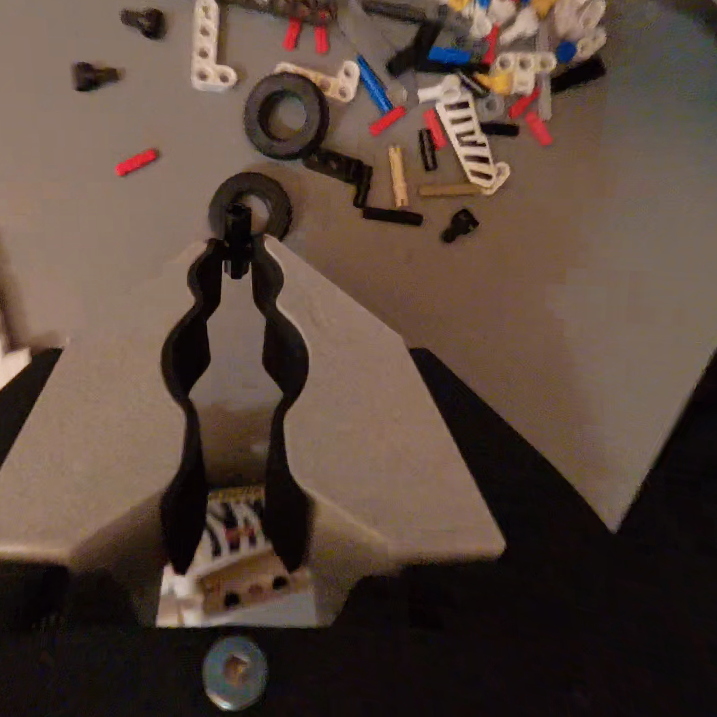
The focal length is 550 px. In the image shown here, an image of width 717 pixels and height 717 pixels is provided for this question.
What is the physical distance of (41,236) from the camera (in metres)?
0.175

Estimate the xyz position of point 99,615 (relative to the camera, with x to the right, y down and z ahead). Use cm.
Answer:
(-2.7, 2.6, 5.6)

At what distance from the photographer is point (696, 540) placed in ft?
0.923

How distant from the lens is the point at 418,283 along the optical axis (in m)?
0.232

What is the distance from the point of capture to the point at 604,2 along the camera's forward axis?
0.801ft

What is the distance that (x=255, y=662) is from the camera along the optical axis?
55 mm

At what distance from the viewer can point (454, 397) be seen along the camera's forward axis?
9.2cm

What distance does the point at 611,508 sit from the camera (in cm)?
28.1

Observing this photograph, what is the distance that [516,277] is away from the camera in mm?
248

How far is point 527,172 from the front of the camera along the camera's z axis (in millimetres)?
242
